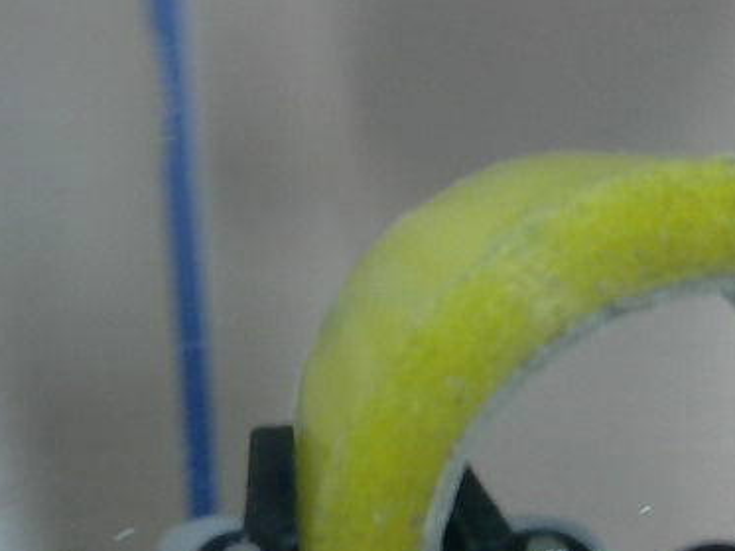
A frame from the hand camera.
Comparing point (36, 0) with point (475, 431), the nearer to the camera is point (475, 431).
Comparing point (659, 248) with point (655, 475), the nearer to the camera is point (659, 248).
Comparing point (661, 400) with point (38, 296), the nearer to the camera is point (38, 296).
